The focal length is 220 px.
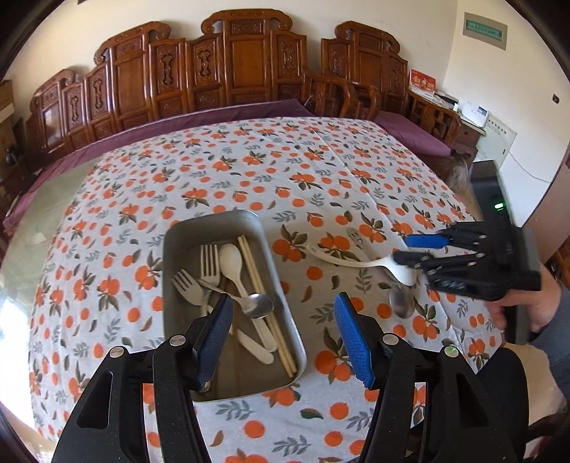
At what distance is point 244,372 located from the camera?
20.0 cm

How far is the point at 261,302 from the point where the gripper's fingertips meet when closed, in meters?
0.092

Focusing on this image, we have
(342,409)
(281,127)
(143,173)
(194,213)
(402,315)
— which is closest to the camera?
(342,409)

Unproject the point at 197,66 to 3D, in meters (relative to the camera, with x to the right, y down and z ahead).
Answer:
(-0.487, -0.989, 0.858)

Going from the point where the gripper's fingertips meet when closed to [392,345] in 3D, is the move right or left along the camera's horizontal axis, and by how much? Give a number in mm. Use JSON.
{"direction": "right", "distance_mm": 43}

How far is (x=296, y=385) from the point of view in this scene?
0.637ft

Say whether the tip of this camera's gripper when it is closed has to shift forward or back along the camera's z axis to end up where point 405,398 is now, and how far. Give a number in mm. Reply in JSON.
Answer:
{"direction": "back", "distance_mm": 83}

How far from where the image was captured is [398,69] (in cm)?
105.2

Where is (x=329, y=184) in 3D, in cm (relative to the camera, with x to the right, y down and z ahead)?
(8.7, -11.2, 40.8)

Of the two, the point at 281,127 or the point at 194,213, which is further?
the point at 281,127

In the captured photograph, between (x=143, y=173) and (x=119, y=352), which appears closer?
(x=119, y=352)

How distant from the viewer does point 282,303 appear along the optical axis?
0.224 m

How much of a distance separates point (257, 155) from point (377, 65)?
1.346 m

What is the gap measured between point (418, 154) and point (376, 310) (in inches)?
39.41

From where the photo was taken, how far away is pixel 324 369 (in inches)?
8.10

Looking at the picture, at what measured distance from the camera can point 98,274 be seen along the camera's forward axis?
251 millimetres

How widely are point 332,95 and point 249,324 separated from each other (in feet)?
3.195

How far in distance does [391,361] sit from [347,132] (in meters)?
0.672

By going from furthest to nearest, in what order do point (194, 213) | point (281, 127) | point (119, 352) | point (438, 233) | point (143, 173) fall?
point (281, 127) > point (143, 173) > point (194, 213) > point (438, 233) > point (119, 352)

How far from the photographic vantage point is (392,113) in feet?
3.999

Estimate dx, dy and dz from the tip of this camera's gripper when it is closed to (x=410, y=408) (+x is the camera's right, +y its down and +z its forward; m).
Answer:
(0.038, 0.015, -0.087)

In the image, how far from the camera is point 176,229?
0.252 m

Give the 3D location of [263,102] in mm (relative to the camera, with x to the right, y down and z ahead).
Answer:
(-120, -801, 1070)

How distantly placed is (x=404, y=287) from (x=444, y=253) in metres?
0.130

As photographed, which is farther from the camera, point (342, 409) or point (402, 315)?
point (402, 315)

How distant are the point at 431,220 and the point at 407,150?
0.330 m

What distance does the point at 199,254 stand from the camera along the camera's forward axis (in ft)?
0.935
